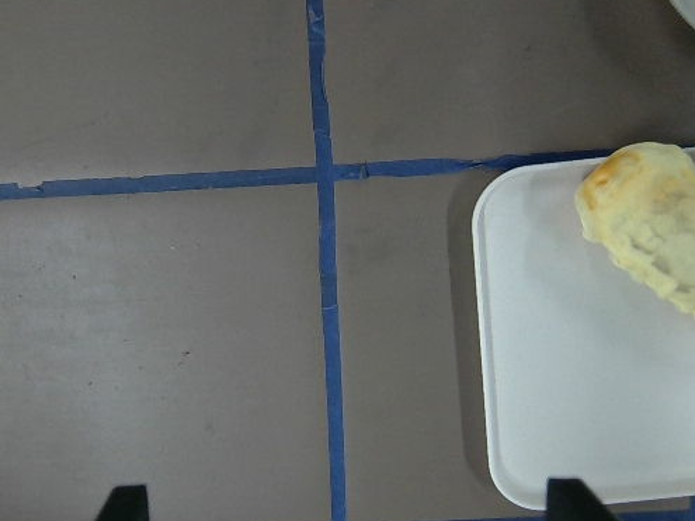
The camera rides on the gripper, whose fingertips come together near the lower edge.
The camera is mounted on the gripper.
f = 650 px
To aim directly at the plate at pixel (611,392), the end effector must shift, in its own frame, down.
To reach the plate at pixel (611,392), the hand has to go right.
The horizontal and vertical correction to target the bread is 7 in to the right and 3 in up.
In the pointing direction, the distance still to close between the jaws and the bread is 8 in.
